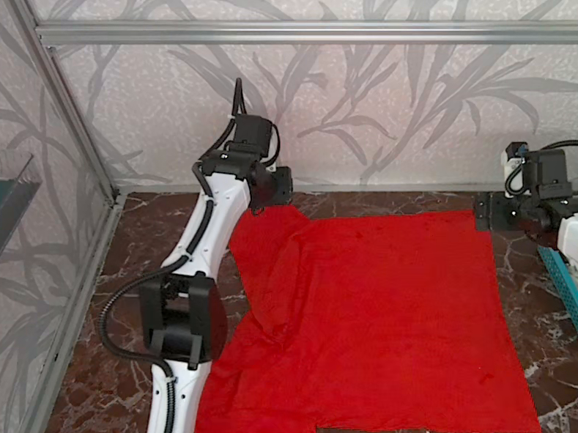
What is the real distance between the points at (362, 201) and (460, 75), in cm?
34.5
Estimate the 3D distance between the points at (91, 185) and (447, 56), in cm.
82.3
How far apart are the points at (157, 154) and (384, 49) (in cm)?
55.7
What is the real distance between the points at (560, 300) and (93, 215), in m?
1.027
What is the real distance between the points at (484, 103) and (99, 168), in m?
0.848
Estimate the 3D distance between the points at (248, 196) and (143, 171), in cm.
56.9
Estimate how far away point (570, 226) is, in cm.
70.0
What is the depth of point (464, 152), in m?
1.225
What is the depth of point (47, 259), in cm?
105.1
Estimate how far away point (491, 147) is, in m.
1.216
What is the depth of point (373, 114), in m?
1.145
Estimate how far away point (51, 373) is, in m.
0.991
